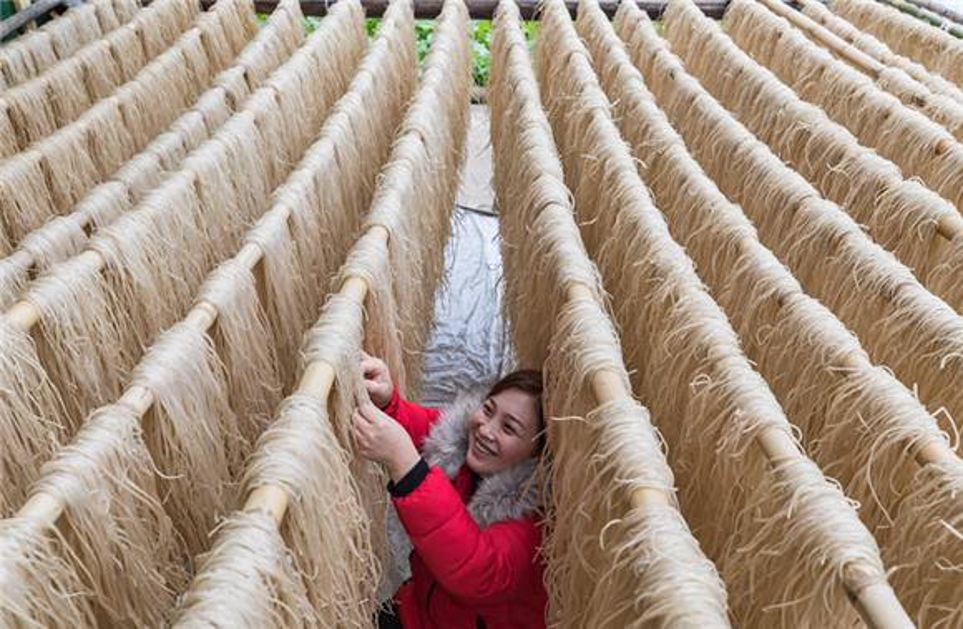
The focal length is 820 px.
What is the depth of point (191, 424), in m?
1.137
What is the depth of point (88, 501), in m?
0.967
